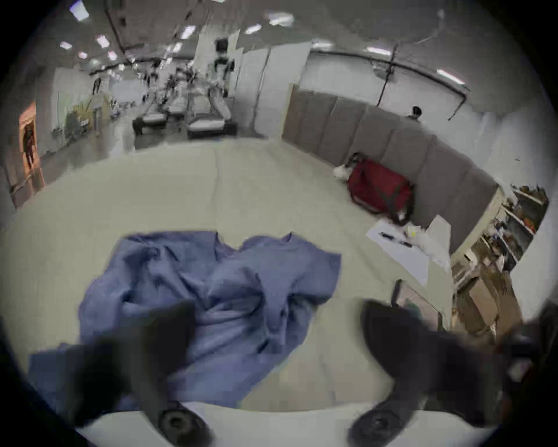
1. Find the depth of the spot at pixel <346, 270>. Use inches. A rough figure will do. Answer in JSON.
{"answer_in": 11}
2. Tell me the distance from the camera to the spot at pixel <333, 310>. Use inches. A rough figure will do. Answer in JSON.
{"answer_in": 9}
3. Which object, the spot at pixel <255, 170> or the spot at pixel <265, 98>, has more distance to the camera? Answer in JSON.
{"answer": "spot at pixel <265, 98>"}
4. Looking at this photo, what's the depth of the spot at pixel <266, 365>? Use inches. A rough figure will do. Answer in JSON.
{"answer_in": 5}
